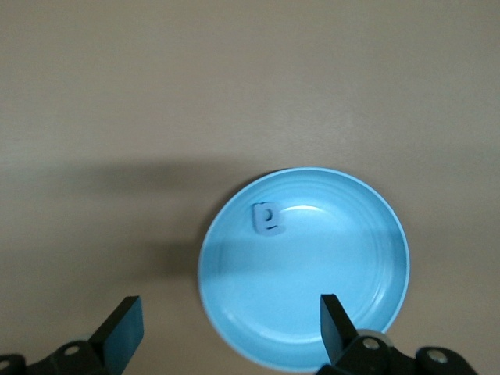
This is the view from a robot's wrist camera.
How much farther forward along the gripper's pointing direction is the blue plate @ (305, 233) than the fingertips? ~133 millimeters.
